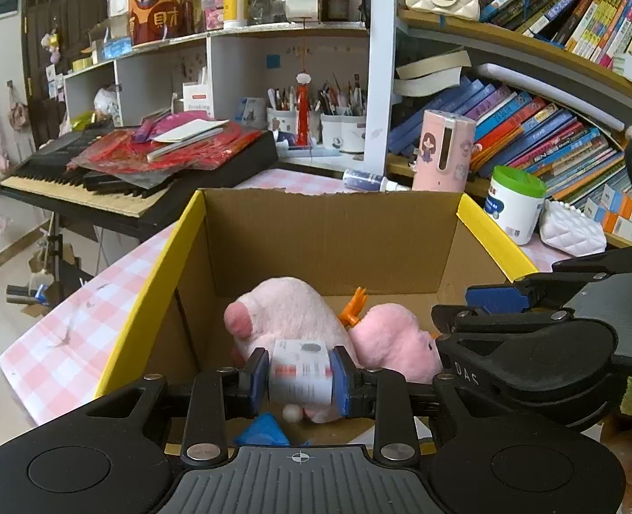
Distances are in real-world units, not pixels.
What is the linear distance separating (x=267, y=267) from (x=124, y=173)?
38.1 cm

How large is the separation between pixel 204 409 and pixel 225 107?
0.84 metres

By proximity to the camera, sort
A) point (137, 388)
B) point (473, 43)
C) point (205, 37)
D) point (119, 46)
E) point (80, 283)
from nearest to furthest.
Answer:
point (137, 388) → point (473, 43) → point (205, 37) → point (119, 46) → point (80, 283)

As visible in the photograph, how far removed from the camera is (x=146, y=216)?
0.47m

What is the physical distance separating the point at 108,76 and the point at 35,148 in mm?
1360

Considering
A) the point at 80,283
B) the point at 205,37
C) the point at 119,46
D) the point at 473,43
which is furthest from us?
the point at 80,283

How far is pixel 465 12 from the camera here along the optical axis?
39.0 cm

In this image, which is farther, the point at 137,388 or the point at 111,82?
the point at 111,82

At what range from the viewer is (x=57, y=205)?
0.57 m

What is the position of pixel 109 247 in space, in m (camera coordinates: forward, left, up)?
(1.179, 0.849, 0.048)

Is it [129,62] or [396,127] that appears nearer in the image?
[396,127]

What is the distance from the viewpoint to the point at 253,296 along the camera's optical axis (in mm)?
215

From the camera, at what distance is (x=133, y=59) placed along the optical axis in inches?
32.09

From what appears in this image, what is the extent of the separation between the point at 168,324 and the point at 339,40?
86.0 centimetres

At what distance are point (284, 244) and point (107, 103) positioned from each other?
1.13m

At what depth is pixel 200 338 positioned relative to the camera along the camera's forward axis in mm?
249

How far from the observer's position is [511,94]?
0.49m

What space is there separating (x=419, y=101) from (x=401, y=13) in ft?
0.61

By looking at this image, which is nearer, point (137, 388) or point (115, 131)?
point (137, 388)

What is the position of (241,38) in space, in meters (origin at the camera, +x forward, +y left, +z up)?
(0.729, 0.190, 0.585)

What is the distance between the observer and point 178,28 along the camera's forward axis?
2.242ft

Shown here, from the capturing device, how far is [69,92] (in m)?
0.92

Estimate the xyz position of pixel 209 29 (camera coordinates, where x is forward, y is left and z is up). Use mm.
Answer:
(651, 255, 569)
